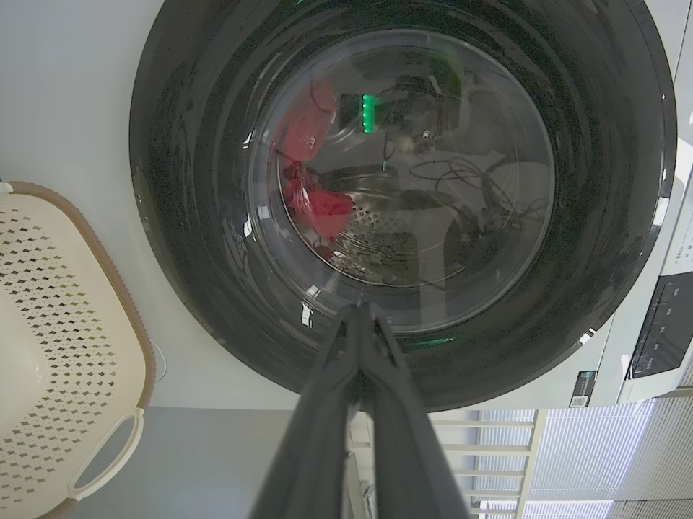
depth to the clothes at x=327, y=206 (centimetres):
40.8
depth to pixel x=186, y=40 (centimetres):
25.5
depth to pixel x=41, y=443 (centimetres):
37.4
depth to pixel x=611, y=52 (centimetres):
22.2
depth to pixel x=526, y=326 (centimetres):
33.8
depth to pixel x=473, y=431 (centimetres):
147.5
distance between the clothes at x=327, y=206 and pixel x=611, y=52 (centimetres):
28.8
